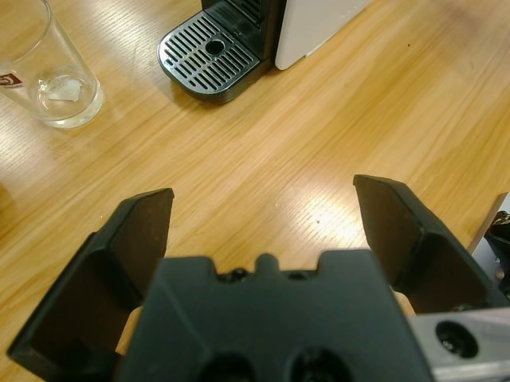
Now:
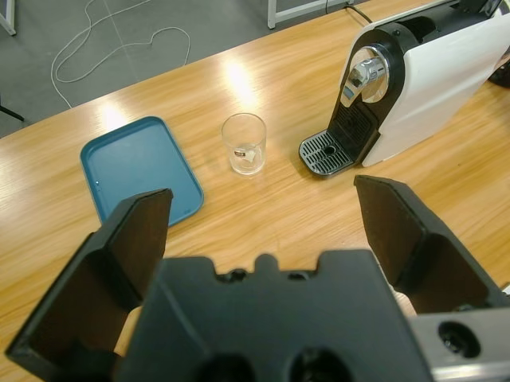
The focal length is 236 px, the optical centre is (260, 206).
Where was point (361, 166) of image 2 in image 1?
[276, 70]
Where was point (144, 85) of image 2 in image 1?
out of view
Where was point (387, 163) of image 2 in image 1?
[313, 59]
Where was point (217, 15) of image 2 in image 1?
out of view
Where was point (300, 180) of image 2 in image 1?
[180, 115]
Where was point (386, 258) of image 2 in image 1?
on the gripper
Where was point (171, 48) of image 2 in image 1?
out of view
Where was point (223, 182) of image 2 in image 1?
[29, 154]
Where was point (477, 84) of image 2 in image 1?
out of view
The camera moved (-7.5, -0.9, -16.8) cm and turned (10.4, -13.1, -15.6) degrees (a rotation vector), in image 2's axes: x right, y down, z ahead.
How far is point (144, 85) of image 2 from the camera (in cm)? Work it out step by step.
In image 1: out of view, so can't triangulate
Depth by eye: about 52.1 cm
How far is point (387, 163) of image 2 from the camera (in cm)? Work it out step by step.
In image 1: (313, 59)
Lens distortion: small
Corrected for the turn = (313, 59) rotated by (-10.4, 13.1, 15.6) degrees = (399, 128)
Disparity in y = 128 - 163 = -35 px
Pixels from centre = 128 - 206 = -78 px
Depth = (focal length * move down - pixels from centre * move ahead) / disparity = (236 * (-0.9) - (-78) * (-16.8)) / (-35) = (-212.4 - 1310.4) / (-35) = -1522.8 / (-35) = 43.5 cm
